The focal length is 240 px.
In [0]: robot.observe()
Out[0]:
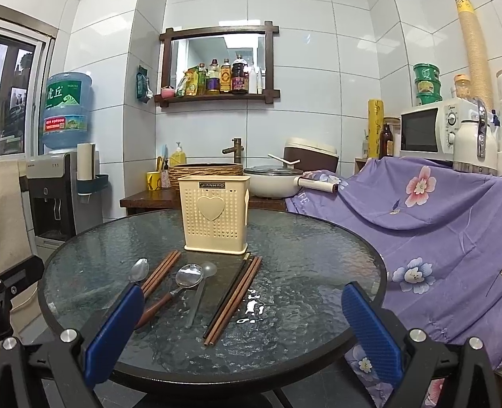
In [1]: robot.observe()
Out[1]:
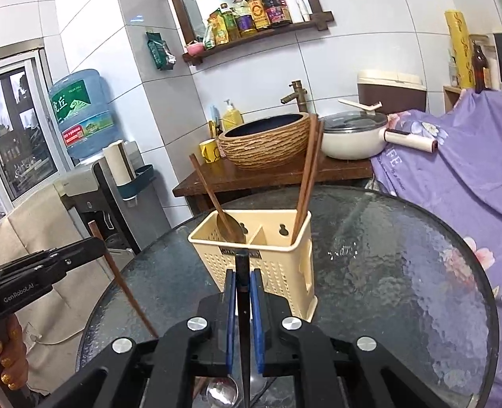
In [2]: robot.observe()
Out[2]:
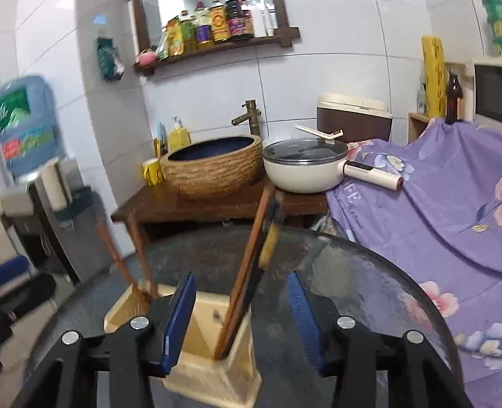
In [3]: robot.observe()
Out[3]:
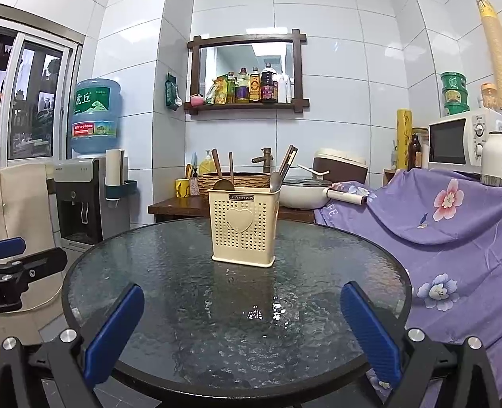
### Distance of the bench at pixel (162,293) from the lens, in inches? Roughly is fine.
About 15 inches.

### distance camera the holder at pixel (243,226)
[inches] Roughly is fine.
About 19 inches.

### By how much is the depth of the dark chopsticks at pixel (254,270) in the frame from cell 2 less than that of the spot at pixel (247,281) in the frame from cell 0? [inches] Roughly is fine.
7 inches.

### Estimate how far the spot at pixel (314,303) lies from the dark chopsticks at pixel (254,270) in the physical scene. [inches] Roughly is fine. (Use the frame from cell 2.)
About 4 inches.

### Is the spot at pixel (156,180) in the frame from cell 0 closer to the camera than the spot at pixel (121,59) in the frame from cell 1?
No.

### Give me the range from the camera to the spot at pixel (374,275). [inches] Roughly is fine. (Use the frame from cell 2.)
About 16 inches.

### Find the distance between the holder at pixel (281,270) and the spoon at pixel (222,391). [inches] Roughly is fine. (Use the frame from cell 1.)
About 7 inches.

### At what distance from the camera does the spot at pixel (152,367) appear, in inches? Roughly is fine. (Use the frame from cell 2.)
About 2 inches.

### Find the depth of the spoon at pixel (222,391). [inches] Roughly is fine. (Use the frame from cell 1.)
About 9 inches.

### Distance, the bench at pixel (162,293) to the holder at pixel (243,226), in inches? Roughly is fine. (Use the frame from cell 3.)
About 8 inches.

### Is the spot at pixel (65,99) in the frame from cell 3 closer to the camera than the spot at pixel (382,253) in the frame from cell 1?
No.

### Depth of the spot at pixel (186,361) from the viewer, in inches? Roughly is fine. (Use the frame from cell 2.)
About 6 inches.

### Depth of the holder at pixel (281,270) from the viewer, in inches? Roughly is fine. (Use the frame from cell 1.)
About 10 inches.

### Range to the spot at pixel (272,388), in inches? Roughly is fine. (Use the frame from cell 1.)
About 9 inches.

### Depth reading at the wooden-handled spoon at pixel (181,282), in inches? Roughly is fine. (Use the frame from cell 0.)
About 14 inches.

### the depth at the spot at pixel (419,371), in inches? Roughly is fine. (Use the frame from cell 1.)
About 7 inches.

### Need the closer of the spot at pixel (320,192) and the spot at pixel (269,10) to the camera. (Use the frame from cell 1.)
The spot at pixel (320,192).

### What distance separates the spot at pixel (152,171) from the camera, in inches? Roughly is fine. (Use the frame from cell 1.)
About 40 inches.

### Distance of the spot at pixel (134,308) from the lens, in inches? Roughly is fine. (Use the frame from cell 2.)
About 9 inches.

